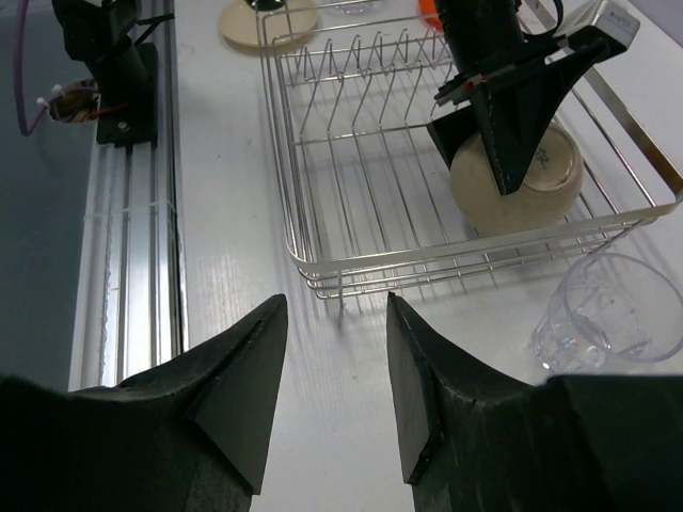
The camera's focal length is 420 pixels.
With the beige bowl at (549, 192) as the goal, is the required motion of the rack at (376, 224) to the left or to the right in the image?

right

Would the gripper's fingertips pass the beige bowl at (549, 192) on a forward move of 0.3 m? True or false?

True

